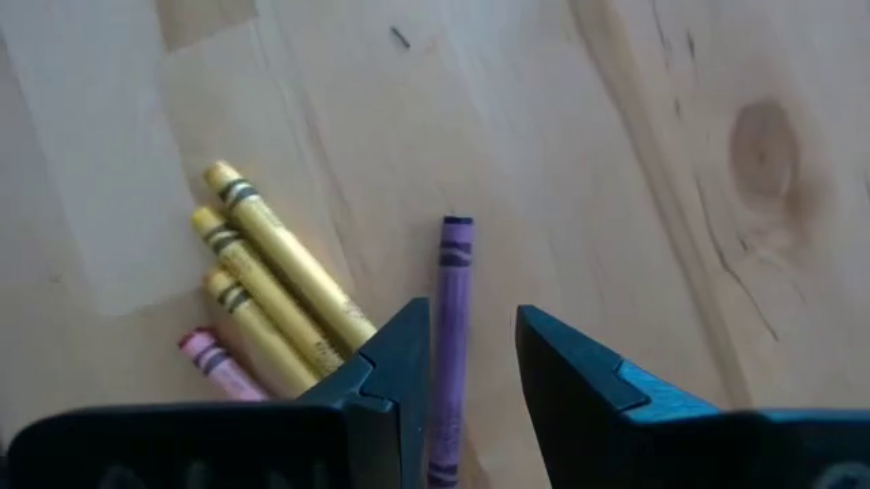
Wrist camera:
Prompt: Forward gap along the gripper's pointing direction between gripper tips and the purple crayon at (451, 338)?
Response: Roughly 7 millimetres.

